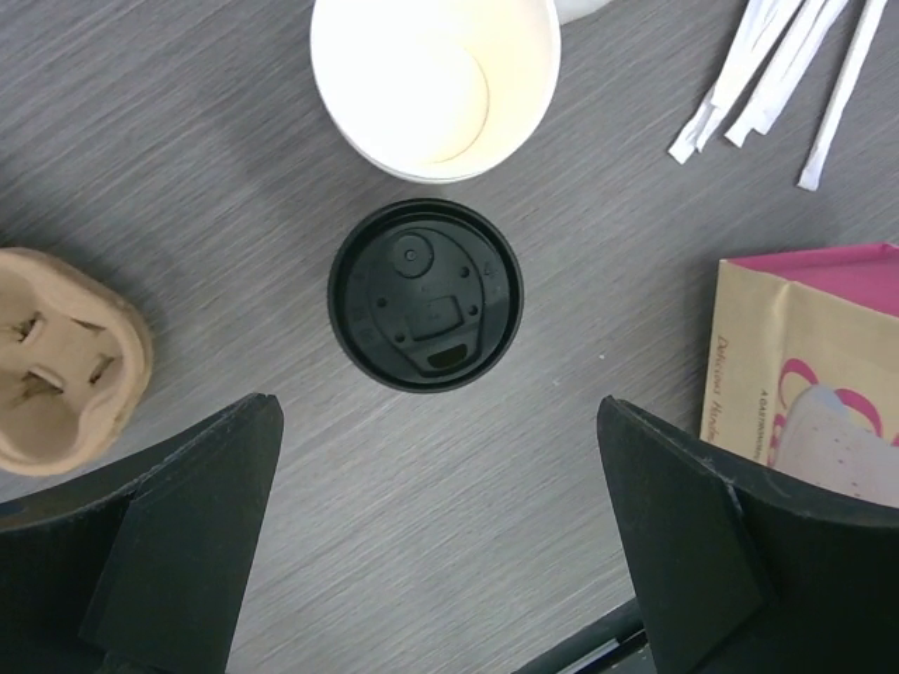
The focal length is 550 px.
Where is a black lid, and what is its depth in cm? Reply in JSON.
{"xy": [426, 295], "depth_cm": 23.8}
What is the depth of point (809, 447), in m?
0.267
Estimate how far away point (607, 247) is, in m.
0.346
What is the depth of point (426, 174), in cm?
20.2
